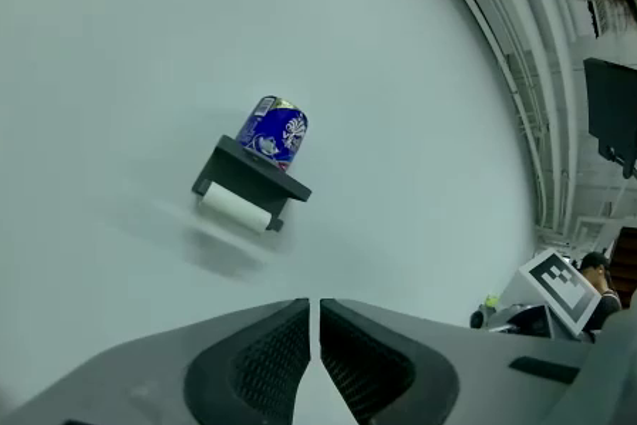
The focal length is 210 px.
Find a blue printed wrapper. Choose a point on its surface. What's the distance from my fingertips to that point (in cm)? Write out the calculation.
Where the fingertips would meet: pixel (329, 293), depth: about 11.0 cm
Blue printed wrapper: pixel (273, 131), depth: about 30.9 cm
Ahead = object depth - fingertip depth = 30.9 - 11.0 = 19.9 cm
Right of the fingertips: about -6.8 cm
Down from the fingertips: about -14.8 cm
Total distance = sqrt(ahead^2 + right^2 + down^2) = sqrt(19.9^2 + (-6.8)^2 + (-14.8)^2) = 25.7 cm
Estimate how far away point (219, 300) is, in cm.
37.6
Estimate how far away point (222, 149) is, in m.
0.29
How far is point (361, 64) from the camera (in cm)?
50.9
